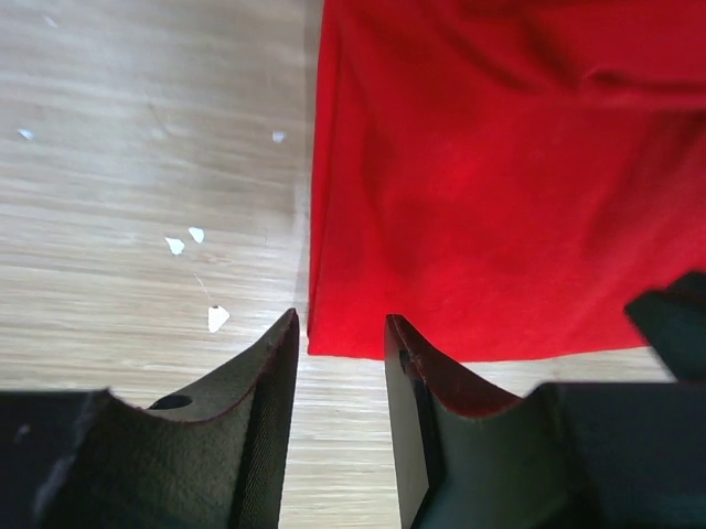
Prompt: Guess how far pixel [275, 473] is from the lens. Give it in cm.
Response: About 9.3 centimeters

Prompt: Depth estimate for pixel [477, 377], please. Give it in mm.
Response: About 90 millimeters

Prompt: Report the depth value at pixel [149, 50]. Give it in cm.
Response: About 13.0 centimeters

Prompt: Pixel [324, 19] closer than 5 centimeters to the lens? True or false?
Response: False

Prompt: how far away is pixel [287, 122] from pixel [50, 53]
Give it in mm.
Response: About 72 millimeters

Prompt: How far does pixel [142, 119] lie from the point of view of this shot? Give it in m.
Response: About 0.142 meters

